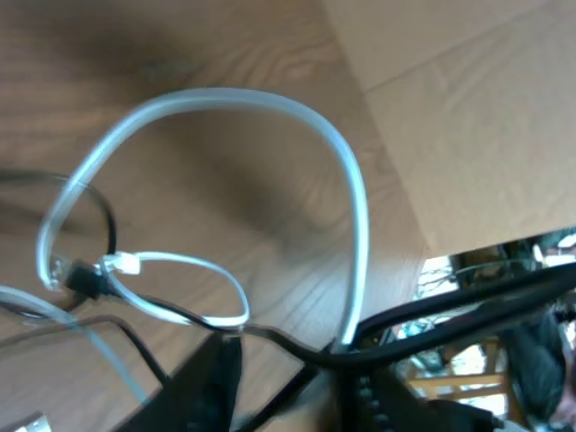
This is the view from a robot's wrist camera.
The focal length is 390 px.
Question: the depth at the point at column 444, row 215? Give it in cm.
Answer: 87.1

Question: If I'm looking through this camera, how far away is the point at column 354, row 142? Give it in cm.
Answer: 73.1

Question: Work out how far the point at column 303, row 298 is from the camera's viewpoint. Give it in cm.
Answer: 47.8

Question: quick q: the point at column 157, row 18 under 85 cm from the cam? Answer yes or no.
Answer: yes

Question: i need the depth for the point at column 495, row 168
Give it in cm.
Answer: 79.1

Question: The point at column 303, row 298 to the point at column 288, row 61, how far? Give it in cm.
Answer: 36.7

